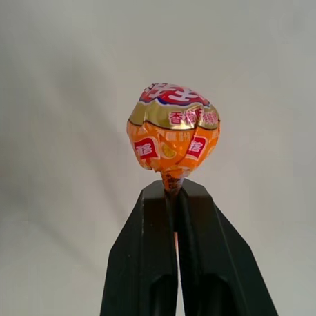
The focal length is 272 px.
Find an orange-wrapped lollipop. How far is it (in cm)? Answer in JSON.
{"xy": [173, 136], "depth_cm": 7.9}
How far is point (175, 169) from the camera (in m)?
0.083
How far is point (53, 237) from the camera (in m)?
0.137
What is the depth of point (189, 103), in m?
0.083
